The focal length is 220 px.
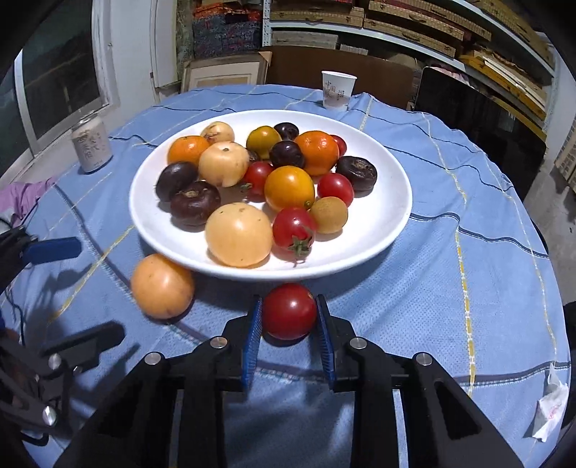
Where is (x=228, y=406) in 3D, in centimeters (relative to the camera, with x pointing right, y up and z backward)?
(-3.3, -8.7, -9.3)

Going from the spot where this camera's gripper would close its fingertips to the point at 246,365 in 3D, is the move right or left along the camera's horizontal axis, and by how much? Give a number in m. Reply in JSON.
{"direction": "left", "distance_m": 0.017}

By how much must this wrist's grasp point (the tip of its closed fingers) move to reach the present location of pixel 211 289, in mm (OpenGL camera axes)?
(-53, 7, -11)

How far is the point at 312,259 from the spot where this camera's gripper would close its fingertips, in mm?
34

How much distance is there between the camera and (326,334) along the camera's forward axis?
0.295 ft

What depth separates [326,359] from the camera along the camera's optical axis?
81 mm

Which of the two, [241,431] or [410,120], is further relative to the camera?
[410,120]

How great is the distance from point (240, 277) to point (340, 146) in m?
0.175

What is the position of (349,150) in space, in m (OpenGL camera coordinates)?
(0.070, 0.112, -0.237)

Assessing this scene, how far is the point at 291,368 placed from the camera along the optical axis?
10.9 centimetres

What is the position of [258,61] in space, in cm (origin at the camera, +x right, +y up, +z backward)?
(-18.3, 108.2, -96.2)

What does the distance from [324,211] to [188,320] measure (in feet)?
0.377

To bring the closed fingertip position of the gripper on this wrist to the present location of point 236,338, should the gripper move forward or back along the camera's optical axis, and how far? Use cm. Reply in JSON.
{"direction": "back", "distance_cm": 4.5}

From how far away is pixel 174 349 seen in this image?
11.2cm

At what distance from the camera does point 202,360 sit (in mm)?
68

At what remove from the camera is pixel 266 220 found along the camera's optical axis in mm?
132

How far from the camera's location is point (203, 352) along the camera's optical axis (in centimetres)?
7.2

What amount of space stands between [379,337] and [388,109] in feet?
1.828

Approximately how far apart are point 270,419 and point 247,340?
0.054 m

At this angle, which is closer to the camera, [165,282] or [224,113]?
[165,282]

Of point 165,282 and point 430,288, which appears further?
point 430,288

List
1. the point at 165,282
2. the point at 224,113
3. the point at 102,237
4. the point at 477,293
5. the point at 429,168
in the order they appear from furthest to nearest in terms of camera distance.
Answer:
the point at 224,113 > the point at 429,168 > the point at 102,237 > the point at 477,293 > the point at 165,282

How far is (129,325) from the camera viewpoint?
117mm

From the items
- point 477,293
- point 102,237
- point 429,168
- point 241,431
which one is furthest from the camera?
point 429,168

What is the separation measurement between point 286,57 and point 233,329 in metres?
1.412

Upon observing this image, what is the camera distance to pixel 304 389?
0.332 feet

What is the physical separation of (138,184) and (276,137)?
0.462 ft
